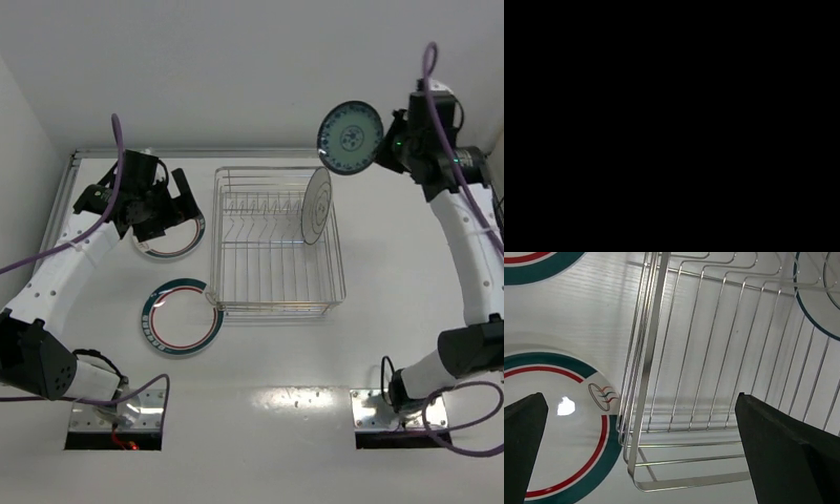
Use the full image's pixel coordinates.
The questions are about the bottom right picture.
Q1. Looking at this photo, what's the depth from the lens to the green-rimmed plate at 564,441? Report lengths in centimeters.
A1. It's about 36.9 cm away.

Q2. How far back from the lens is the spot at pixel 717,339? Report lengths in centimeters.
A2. 42.7 cm.

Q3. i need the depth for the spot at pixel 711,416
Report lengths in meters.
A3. That's 0.464 m.

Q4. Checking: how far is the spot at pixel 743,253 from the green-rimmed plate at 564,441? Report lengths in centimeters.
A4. 31.7 cm

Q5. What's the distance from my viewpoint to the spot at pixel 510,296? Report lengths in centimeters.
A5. Its depth is about 29.7 cm.

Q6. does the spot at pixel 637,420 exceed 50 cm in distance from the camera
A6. no

